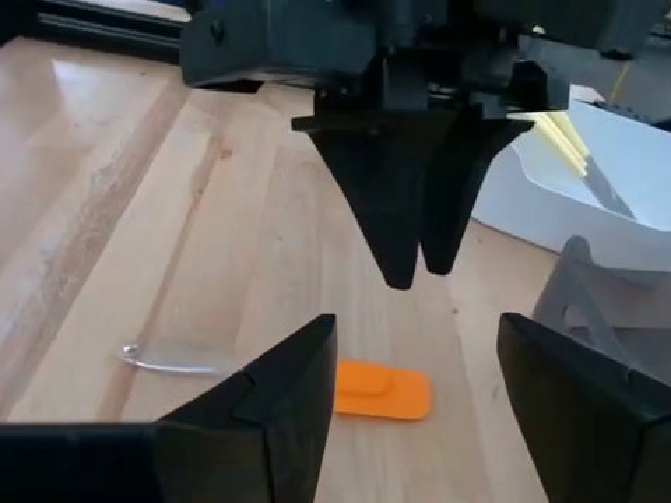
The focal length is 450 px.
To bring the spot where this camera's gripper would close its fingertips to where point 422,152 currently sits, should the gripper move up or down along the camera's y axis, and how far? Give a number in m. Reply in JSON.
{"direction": "up", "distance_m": 0.055}

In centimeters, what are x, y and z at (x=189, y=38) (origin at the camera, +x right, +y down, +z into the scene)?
(-4.2, -6.1, 13.4)

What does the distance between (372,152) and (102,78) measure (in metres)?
0.39

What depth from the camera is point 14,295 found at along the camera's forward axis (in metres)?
0.27

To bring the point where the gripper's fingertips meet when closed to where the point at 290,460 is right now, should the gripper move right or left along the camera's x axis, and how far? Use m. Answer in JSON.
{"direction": "left", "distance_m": 0.026}

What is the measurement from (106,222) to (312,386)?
0.930ft

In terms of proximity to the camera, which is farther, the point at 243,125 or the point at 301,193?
the point at 243,125

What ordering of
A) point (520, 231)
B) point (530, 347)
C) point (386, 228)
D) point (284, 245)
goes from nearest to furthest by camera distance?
point (530, 347) < point (386, 228) < point (284, 245) < point (520, 231)

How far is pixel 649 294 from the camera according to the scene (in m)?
0.33

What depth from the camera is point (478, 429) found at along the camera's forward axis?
0.25 meters

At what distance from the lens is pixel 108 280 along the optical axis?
0.28 metres

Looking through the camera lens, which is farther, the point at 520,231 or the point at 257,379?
the point at 520,231

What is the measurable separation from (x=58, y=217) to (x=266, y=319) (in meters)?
0.16

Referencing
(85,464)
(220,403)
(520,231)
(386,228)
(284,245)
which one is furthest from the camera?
(520,231)

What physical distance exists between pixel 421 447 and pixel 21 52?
507mm

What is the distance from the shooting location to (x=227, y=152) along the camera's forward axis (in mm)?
397

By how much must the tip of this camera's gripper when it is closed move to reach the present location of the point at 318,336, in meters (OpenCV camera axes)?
(-0.023, -0.002, -0.017)

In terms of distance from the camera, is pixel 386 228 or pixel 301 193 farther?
pixel 301 193

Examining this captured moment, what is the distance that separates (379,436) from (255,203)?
0.20m

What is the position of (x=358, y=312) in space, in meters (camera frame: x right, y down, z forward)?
(0.015, 0.039, 0.295)

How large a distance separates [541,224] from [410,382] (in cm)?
18.4

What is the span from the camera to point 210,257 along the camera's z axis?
30.9 centimetres

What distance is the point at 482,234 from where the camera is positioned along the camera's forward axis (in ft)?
1.23

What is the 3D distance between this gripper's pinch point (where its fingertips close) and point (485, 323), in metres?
0.21

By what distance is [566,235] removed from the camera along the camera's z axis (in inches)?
13.85

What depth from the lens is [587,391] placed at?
0.07m

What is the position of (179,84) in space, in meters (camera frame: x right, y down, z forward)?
(-0.155, -0.167, 0.467)
